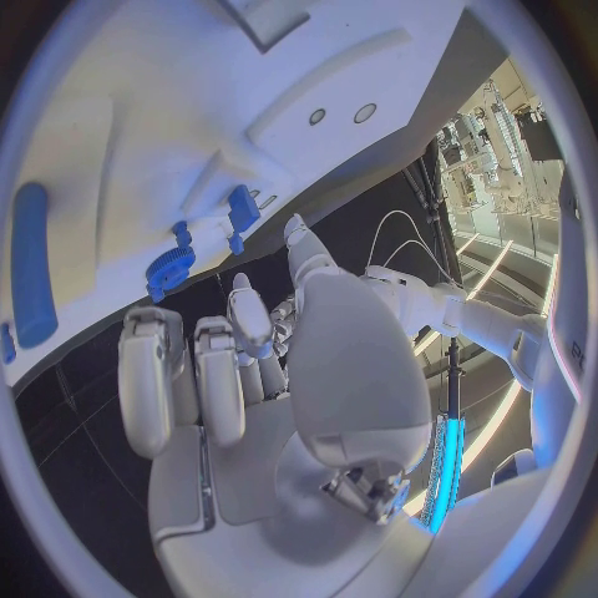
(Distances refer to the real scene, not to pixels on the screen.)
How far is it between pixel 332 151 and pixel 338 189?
21.4cm

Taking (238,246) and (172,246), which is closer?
(172,246)

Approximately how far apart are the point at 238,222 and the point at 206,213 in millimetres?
32

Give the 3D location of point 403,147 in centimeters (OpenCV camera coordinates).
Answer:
(21.6, -23.9, 23.7)

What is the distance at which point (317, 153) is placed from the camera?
13.8 cm

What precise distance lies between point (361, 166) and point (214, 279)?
870 millimetres

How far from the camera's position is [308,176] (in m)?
0.184

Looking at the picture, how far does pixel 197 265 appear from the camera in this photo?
0.250 meters

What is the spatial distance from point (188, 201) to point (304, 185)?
0.156m

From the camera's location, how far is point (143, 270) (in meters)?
0.134

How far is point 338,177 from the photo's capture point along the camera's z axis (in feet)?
0.847

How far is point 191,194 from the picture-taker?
98mm

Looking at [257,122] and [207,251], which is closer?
[257,122]

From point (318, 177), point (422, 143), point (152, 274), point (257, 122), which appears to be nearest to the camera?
point (257, 122)

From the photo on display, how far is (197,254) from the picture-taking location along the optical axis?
21.1cm

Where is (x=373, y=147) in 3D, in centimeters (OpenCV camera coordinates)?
(11.6, -17.7, 19.1)

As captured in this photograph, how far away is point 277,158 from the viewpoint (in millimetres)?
114

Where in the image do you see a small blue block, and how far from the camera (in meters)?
(239, 209), 0.121 meters

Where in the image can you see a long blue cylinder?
(31, 279)
